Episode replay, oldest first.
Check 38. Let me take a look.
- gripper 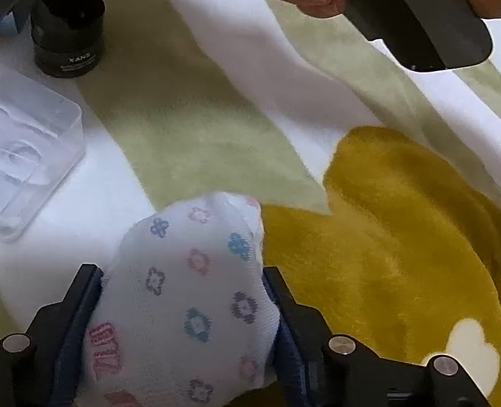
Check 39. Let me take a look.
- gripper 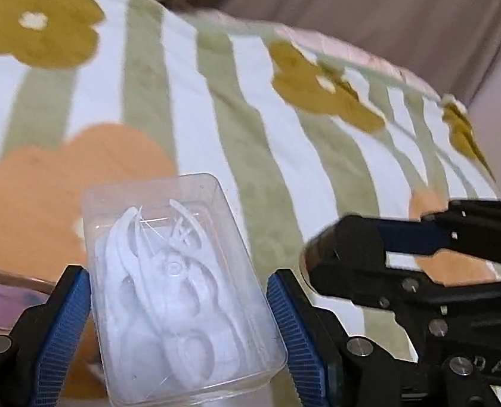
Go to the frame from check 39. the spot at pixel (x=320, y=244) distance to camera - 17.8 cm
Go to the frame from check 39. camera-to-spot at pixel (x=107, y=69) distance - 48.0 cm
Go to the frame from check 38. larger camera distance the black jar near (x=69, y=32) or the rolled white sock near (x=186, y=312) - The black jar
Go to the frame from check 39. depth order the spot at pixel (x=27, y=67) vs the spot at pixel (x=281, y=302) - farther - The spot at pixel (x=27, y=67)
